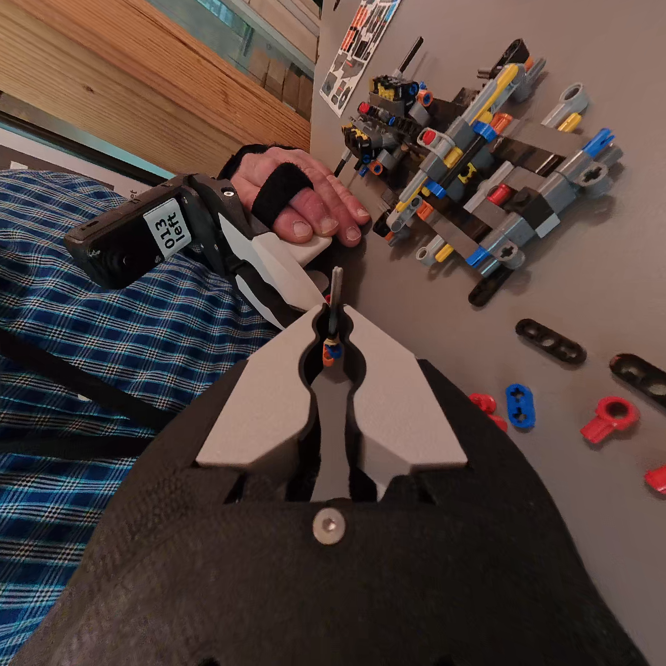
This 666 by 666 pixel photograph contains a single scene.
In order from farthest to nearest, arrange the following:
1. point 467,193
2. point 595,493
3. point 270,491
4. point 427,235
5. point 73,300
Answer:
point 73,300
point 427,235
point 467,193
point 595,493
point 270,491

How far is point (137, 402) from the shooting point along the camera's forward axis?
8.26 inches

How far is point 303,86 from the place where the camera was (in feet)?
11.38

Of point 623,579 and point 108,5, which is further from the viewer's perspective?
point 108,5

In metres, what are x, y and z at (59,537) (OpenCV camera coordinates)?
(-0.163, 0.122, 0.167)

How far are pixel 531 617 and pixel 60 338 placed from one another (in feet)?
0.96

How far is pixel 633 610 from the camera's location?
0.07 m

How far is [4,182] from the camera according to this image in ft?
0.88

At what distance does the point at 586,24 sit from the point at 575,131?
0.05 m

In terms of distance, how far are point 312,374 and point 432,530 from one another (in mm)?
64

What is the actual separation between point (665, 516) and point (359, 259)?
195 millimetres

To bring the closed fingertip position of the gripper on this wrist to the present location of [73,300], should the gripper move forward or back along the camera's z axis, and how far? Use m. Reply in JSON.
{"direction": "forward", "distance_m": 0.074}

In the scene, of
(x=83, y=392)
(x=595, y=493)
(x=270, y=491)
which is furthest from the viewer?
(x=83, y=392)

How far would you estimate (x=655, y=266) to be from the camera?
0.09 meters

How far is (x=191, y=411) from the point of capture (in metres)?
0.08

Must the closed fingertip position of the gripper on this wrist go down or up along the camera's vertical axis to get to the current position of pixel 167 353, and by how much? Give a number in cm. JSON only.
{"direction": "down", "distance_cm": 3.3}

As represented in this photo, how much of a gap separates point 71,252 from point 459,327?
24.1 centimetres

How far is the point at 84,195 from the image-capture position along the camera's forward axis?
294 millimetres

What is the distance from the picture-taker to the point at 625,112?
0.331 ft

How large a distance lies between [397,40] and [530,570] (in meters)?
0.38

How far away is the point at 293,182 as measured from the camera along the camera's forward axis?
181 millimetres

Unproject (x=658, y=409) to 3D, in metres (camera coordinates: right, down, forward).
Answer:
(0.091, 0.022, 0.078)

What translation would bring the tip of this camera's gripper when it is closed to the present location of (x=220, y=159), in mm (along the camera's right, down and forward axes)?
(-222, -329, 400)

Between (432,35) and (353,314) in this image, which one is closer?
(353,314)

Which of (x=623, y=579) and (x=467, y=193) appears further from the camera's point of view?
(x=467, y=193)

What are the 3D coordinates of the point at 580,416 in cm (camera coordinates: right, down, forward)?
(8.1, 2.7, 9.1)

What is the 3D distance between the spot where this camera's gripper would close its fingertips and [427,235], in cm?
7.3
